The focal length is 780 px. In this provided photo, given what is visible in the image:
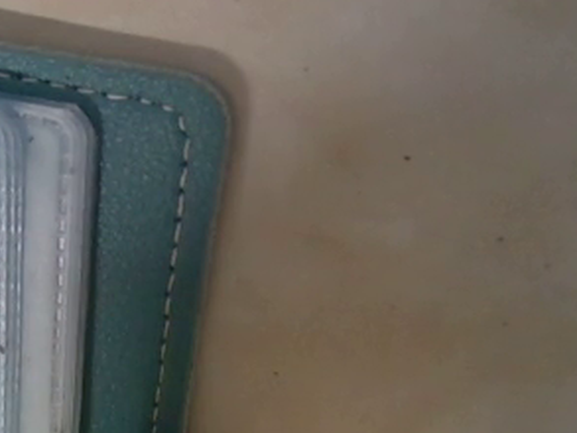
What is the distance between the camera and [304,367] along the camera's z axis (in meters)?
0.085

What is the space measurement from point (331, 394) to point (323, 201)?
22 mm

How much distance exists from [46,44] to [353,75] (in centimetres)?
3.1

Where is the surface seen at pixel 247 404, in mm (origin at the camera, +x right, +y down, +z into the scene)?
(-5, 21, 88)

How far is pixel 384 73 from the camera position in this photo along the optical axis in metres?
0.072

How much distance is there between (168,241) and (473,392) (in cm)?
3.5

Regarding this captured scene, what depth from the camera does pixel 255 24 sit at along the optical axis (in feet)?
0.236

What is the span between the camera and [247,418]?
89 millimetres

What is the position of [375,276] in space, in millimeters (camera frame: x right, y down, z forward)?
(8, 6, 80)

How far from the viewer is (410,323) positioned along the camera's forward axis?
0.081m

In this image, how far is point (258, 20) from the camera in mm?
72

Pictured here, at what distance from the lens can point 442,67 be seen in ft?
0.233

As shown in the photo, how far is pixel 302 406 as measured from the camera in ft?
0.286

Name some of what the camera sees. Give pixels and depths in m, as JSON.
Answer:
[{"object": "card holder", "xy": [142, 270], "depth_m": 0.081}]

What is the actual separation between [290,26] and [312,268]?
0.025 m
